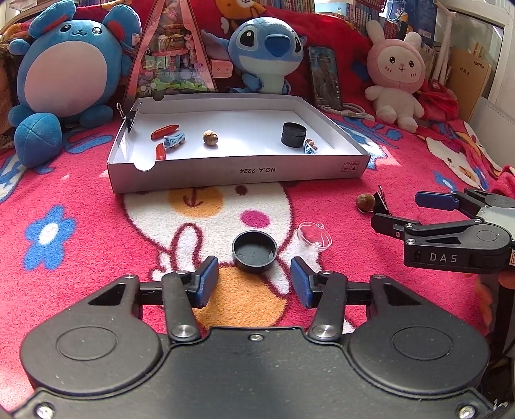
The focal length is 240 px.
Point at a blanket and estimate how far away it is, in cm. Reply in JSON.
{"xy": [80, 180], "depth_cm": 21.5}
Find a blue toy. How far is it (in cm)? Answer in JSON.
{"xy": [174, 141], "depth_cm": 27.7}
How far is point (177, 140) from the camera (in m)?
0.279
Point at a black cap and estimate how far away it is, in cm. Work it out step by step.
Location: (255, 247)
Endpoints: (232, 251), (277, 251)
Span in the image = 277 - 232 = 45 px
Actual span ~ 3.4 cm
Distance from the camera = focal length * actual span / span in the image = 240 * 3.4 / 45 = 18.1 cm
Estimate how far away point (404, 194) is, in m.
0.283
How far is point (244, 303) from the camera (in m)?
0.152
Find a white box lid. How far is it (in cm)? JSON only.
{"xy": [238, 171], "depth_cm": 23.4}
